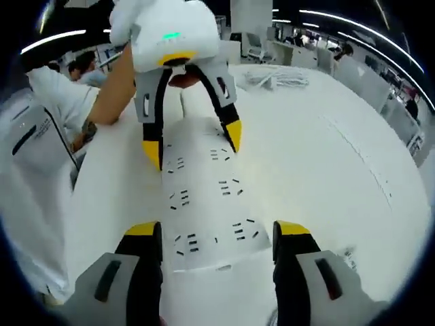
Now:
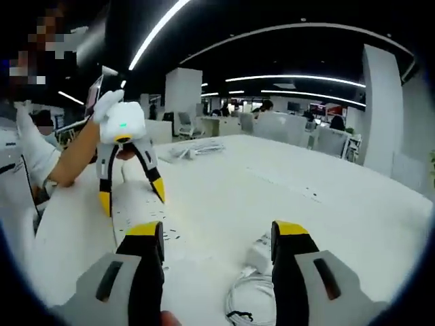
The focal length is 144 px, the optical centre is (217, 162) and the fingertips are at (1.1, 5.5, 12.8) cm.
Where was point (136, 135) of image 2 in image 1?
[203, 52]
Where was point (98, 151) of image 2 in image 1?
[137, 84]
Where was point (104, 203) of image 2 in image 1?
[150, 155]
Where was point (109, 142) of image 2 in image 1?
[150, 69]
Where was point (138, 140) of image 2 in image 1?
[206, 61]
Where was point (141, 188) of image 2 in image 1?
[207, 130]
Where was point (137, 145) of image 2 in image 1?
[204, 68]
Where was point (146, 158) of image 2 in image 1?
[218, 88]
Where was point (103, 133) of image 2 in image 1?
[136, 56]
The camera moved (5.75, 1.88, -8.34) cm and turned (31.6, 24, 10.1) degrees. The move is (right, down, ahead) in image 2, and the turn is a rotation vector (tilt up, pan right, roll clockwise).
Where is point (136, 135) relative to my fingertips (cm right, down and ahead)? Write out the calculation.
Same point in image 1: (203, 52)
Lens distortion: too large to triangulate
Depth ~ 19.4 cm
Right of the camera ~ -12.3 cm
Down from the camera ~ -4.1 cm
Offset = (right, down, depth) - fingertips = (-12.3, -4.1, 19.4) - (1.1, 5.5, 12.8) = (-13.4, -9.6, 6.6) cm
If I closed now, would that point be between the fingertips? no
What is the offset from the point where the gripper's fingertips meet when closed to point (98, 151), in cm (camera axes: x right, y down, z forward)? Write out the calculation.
Same point in image 1: (137, 84)
Lens distortion: too large to triangulate
Depth ~ 18.9 cm
Right of the camera ~ -20.7 cm
Down from the camera ~ -1.8 cm
Offset = (right, down, depth) - fingertips = (-20.7, -1.8, 18.9) - (1.1, 5.5, 12.8) = (-21.8, -7.3, 6.1) cm
If I closed now, would that point be between the fingertips? no
